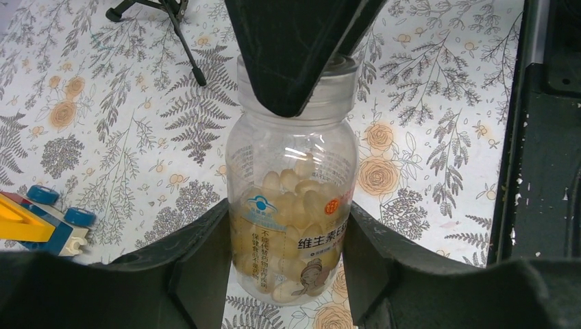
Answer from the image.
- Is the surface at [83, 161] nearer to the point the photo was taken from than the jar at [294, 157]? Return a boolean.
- False
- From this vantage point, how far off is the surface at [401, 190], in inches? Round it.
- 11 inches.
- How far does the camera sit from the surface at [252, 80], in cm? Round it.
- 8 centimetres.
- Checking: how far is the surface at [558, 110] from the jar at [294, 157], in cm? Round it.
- 32 centimetres.
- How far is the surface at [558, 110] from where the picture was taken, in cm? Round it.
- 28 centimetres.
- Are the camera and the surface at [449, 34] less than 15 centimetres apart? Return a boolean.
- False
